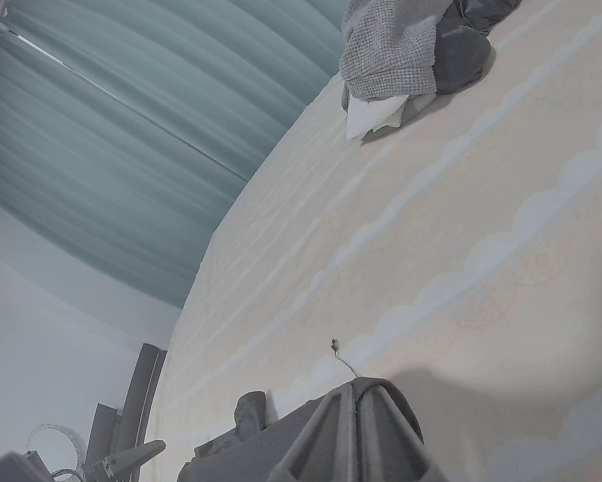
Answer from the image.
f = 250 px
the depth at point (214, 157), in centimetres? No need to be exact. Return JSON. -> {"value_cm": 150}
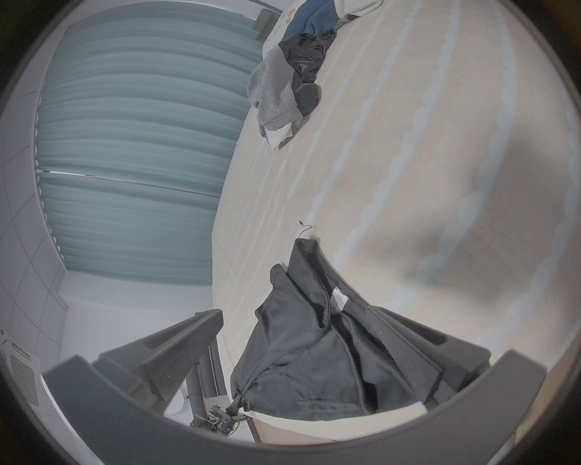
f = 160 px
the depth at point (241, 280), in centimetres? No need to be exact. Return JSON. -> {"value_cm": 47}
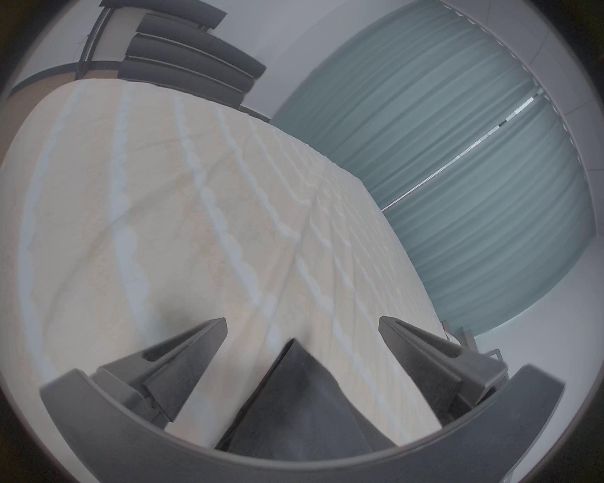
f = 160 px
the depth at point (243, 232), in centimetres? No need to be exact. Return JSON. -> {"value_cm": 15}
